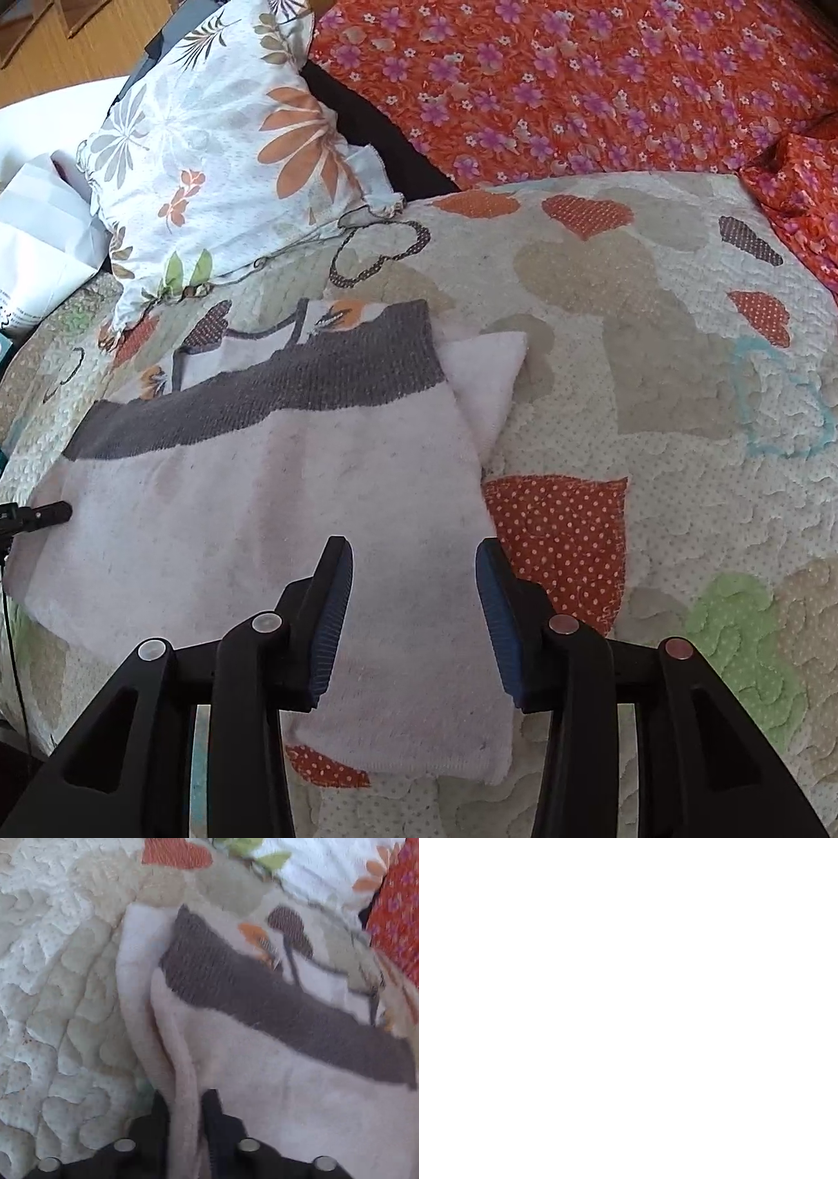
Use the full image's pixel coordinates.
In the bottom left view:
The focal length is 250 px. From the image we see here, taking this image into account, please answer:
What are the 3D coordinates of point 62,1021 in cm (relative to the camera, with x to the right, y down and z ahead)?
(-7.9, 0.6, 11.9)

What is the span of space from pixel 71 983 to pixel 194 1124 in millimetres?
103

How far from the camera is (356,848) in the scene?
26.8cm

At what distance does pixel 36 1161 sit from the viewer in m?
0.08

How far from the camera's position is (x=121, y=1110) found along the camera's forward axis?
115 millimetres

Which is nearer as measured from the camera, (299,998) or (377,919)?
(299,998)

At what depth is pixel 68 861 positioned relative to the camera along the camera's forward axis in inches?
6.51

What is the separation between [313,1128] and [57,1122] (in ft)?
0.50

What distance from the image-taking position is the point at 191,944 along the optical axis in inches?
6.36

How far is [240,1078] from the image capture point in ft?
0.45

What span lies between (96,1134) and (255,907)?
0.26m

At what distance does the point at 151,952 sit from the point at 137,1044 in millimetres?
59

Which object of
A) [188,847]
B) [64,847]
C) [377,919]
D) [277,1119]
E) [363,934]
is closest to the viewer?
[277,1119]

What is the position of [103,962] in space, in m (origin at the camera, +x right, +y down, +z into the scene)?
(-0.067, -0.031, 0.148)

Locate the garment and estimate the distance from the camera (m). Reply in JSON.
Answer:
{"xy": [292, 1105], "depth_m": 0.145}

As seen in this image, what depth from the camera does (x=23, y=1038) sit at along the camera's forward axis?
0.332 feet

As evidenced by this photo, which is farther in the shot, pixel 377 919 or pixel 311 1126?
pixel 377 919

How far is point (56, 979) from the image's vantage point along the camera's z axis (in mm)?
124
